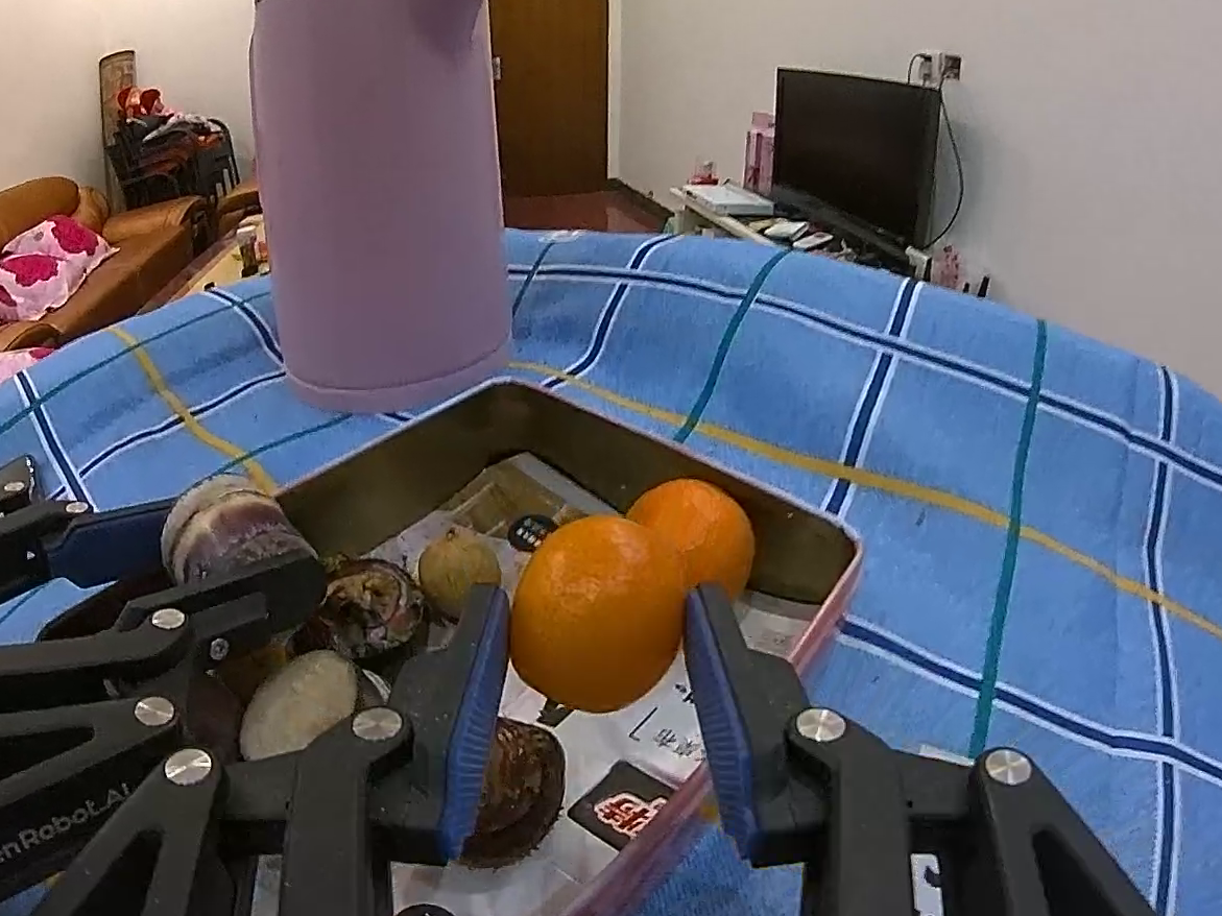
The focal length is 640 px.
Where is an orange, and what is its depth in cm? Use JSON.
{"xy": [598, 596], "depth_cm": 11.3}
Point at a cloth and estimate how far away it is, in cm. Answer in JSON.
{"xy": [1115, 582], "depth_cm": 19.2}
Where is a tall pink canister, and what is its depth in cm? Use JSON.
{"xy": [373, 50], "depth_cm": 23.0}
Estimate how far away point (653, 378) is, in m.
0.327
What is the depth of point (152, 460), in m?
0.267
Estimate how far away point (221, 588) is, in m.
0.117
